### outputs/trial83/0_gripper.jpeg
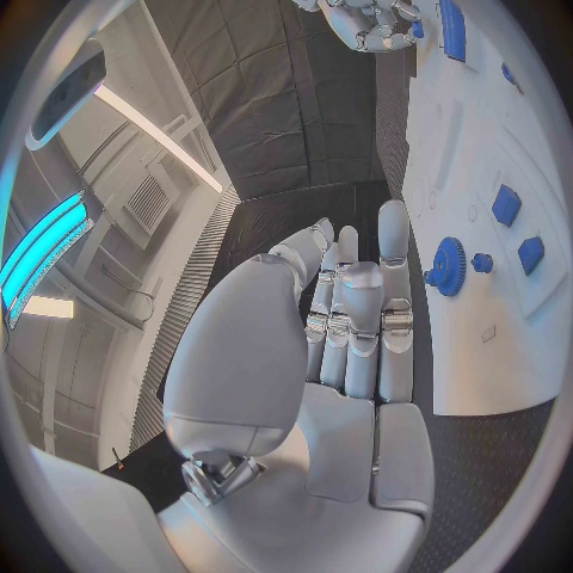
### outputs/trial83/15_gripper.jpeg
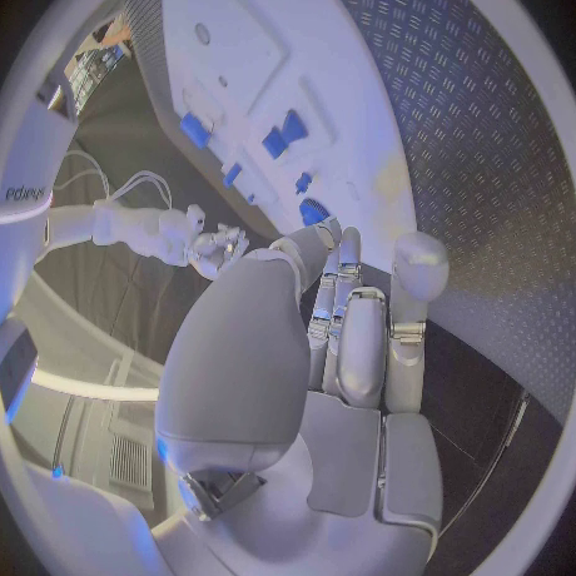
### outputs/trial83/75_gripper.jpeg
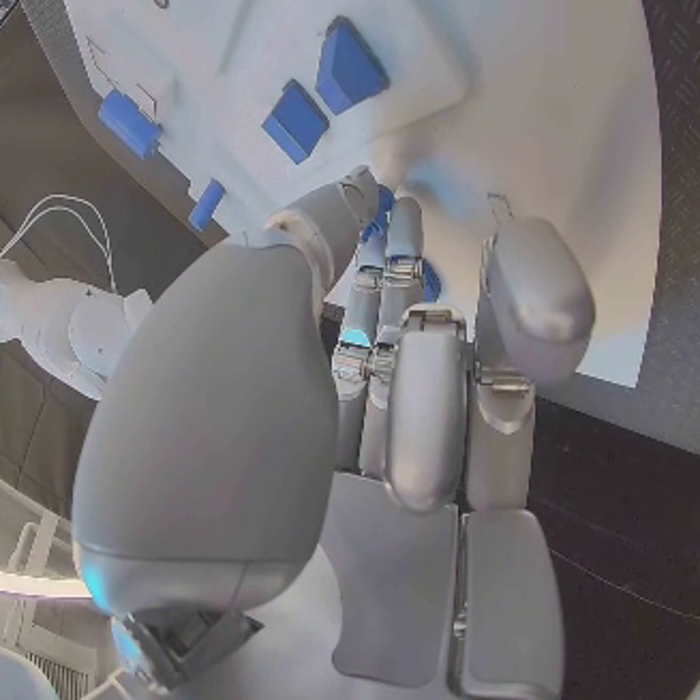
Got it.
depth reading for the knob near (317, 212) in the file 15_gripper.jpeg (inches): 8.7
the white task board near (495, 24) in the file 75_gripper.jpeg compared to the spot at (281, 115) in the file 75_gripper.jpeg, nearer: white task board near (495, 24) in the file 75_gripper.jpeg
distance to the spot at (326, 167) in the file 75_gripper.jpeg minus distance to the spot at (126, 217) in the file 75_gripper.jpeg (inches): -27.2
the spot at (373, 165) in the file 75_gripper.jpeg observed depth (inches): 5.0
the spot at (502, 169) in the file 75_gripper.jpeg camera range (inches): 3.6
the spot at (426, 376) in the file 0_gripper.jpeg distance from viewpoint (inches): 7.4
